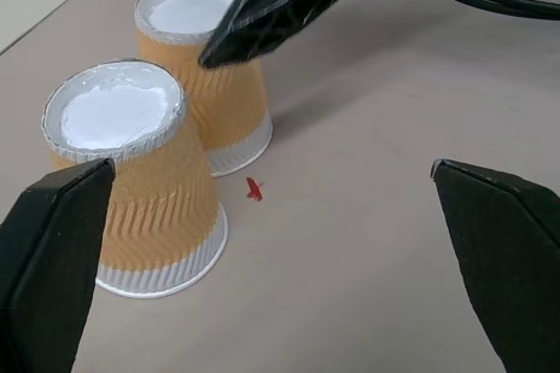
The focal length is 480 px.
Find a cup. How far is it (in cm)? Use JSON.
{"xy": [121, 110], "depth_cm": 17.1}
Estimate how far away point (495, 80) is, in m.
0.294
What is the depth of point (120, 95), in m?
0.177
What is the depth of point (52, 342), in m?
0.069
